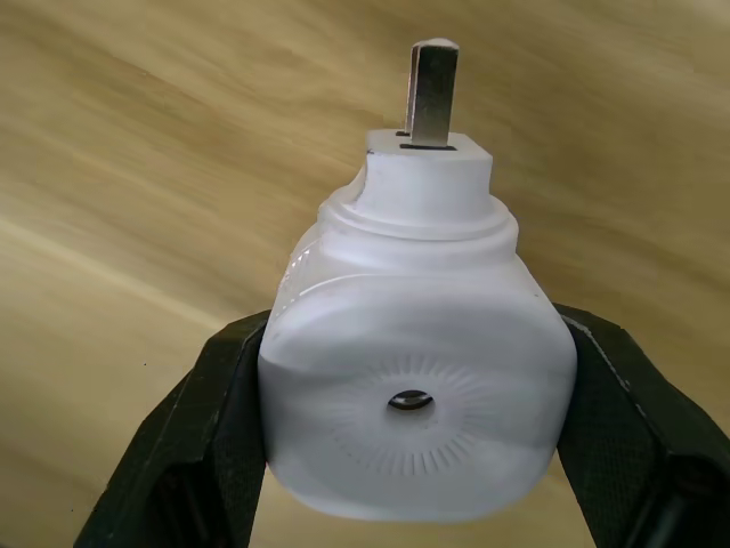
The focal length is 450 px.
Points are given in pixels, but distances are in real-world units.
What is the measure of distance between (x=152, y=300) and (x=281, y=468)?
3.19 inches

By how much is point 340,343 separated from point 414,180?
2.8 centimetres

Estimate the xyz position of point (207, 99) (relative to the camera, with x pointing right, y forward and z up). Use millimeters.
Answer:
(-44, 124, 48)

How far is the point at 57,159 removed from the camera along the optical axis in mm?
129

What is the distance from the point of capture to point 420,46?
0.07 m

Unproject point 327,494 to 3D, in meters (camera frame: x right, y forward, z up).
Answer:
(-0.007, 0.082, -0.041)

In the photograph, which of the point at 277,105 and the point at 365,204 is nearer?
the point at 365,204

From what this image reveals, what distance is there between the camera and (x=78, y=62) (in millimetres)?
124

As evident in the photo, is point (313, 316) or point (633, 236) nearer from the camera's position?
point (313, 316)

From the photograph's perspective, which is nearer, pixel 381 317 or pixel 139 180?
pixel 381 317

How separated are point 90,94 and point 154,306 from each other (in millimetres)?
64

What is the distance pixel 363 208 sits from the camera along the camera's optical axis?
7.6 centimetres

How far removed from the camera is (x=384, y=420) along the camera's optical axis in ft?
0.26

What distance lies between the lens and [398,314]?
69 mm

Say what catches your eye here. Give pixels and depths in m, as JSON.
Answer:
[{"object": "mosquito repellent heater", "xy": [416, 394], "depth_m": 0.080}]

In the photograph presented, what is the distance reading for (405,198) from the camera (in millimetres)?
72

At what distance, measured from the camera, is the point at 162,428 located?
0.200 feet

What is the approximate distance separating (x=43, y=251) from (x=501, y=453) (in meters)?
0.14
